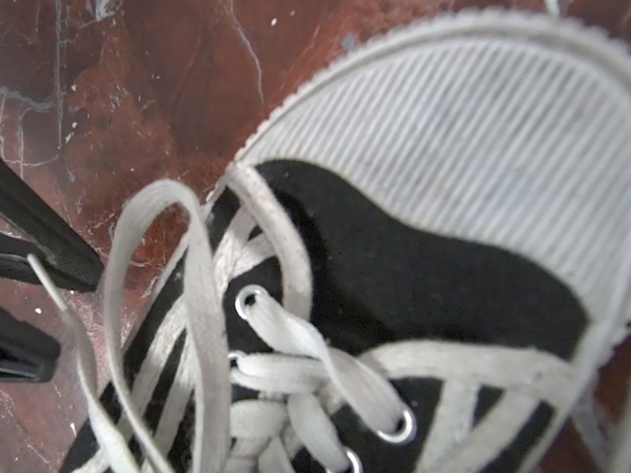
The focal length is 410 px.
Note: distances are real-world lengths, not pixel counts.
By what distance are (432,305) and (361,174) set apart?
0.098 ft

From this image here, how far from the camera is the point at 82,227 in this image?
0.152 meters

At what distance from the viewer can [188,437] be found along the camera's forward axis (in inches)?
3.62

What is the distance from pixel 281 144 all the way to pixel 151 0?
105 mm

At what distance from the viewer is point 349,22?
0.146 meters

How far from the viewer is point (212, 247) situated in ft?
0.332

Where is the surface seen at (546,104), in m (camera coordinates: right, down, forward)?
(0.039, -0.022, 0.093)

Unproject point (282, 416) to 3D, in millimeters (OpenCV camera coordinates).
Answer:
(-8, 39, 94)

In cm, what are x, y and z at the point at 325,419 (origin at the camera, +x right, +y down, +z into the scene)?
(0.2, 3.8, 9.1)

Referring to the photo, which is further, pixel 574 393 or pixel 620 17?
pixel 620 17

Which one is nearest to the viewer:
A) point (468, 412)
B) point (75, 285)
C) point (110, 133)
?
point (468, 412)

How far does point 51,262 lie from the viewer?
0.337 ft

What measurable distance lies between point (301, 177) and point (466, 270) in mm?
38

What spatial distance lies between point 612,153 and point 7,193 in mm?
125

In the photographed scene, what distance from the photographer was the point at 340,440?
90mm

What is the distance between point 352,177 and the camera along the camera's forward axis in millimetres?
99

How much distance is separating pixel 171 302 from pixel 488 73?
0.265ft

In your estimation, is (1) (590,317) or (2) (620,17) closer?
(1) (590,317)

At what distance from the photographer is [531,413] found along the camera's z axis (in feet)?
0.279

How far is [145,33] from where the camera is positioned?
160 millimetres

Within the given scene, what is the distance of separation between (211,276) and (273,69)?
0.080m

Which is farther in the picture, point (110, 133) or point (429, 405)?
point (110, 133)

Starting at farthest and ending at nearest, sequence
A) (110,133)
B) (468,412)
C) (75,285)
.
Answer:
(110,133) → (75,285) → (468,412)
